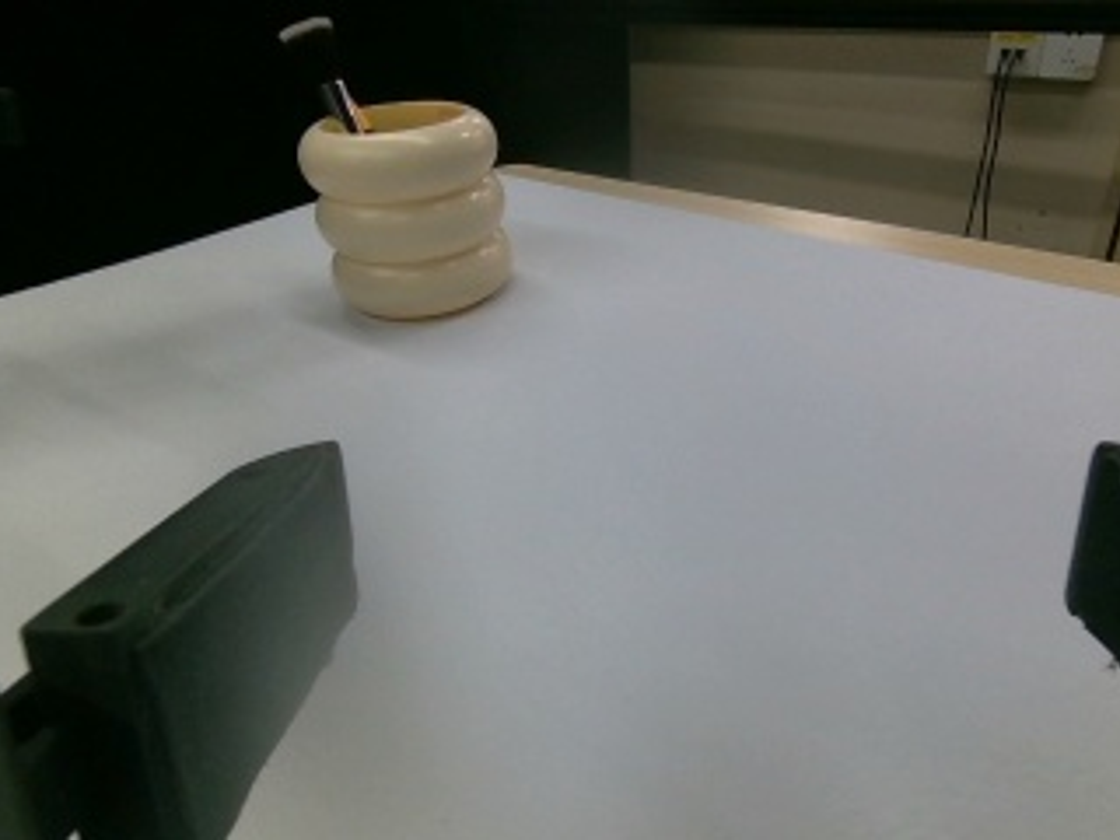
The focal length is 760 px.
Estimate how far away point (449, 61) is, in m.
1.11
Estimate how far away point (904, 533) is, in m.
0.25
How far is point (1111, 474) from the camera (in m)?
0.08
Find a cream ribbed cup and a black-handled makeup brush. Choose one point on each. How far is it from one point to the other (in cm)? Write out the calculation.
Cream ribbed cup: pixel (411, 211), depth ≈ 38.3 cm
Black-handled makeup brush: pixel (313, 36), depth ≈ 37.7 cm
Difference across the image ≈ 9.9 cm
Depth difference = 38.3 − 37.7 = 0.6 cm
Straight-line distance = √(difference across the image² + depth difference²) = √(9.9² + 0.6²) = 9.9 cm
